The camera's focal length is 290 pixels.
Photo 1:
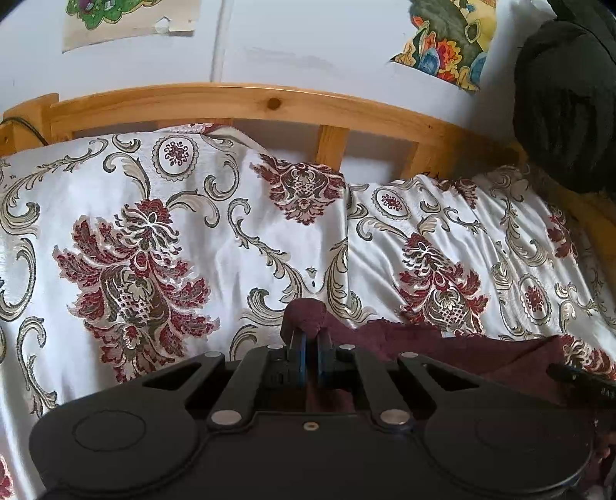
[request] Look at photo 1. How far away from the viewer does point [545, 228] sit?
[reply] 393mm.
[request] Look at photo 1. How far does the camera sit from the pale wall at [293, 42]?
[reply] 370mm.
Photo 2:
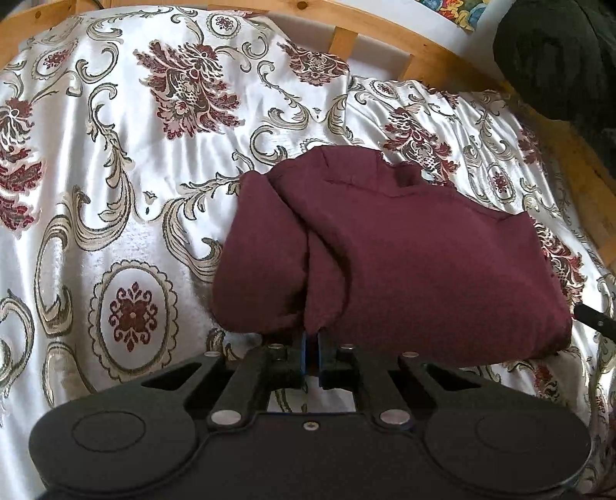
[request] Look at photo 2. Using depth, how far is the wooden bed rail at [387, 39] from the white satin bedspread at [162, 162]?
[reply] 530mm.
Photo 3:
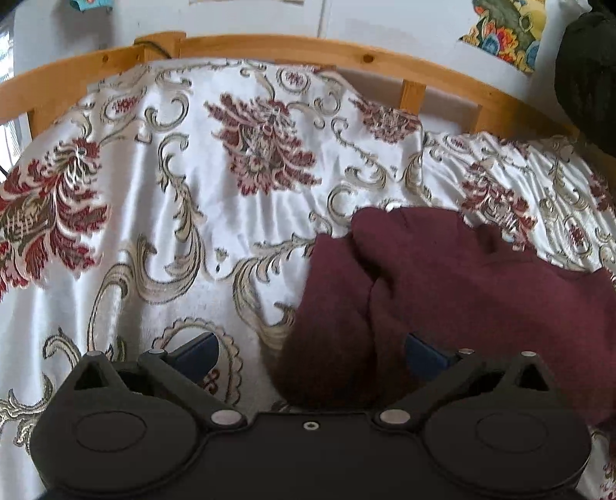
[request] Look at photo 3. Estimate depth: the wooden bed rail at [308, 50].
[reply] 436mm.
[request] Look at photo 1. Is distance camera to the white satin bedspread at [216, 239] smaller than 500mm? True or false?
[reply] True.
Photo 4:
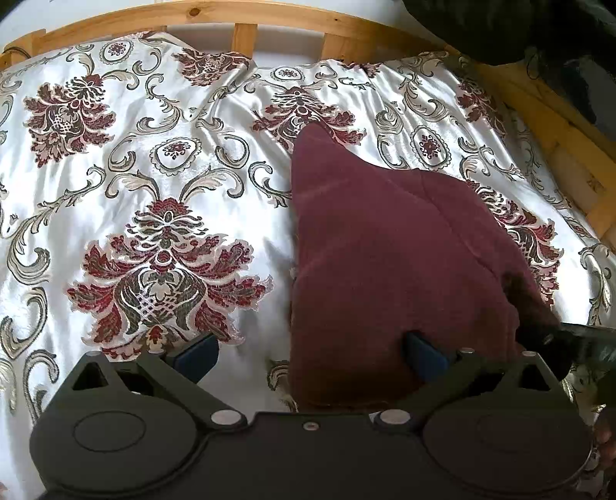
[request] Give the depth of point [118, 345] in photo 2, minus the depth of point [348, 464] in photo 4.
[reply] 95mm.
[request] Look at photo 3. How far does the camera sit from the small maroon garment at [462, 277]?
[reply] 233mm.
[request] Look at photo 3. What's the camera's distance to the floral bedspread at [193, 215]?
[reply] 233mm.
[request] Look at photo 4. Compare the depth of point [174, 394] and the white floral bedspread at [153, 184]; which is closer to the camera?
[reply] Point [174, 394].
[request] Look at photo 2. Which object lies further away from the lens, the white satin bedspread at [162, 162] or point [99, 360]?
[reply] The white satin bedspread at [162, 162].
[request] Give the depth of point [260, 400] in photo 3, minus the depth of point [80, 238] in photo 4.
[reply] -44mm.
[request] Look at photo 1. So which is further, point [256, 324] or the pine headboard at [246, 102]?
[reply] The pine headboard at [246, 102].
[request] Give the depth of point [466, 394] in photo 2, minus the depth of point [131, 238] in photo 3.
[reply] -105mm.
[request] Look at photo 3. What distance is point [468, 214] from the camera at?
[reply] 346mm.
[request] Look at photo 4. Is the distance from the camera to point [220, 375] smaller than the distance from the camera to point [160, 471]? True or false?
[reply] False.
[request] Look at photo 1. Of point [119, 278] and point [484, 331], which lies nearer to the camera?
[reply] Point [119, 278].
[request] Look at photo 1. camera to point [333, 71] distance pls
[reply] 415mm.
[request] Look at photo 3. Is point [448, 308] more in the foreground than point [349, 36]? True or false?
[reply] True.
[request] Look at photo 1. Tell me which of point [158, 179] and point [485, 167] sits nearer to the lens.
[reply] Point [158, 179].
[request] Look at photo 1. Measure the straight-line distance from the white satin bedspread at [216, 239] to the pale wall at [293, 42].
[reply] 350mm.
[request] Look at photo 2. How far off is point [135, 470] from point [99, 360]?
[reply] 131mm.
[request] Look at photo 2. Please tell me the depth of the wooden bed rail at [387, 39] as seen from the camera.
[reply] 450mm.
